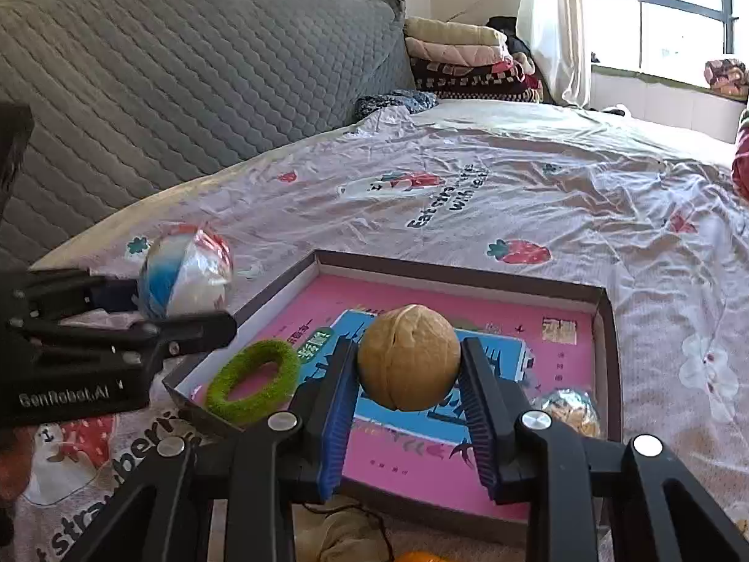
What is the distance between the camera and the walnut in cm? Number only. 10.1
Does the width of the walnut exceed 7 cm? No
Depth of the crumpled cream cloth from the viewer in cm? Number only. 12.8
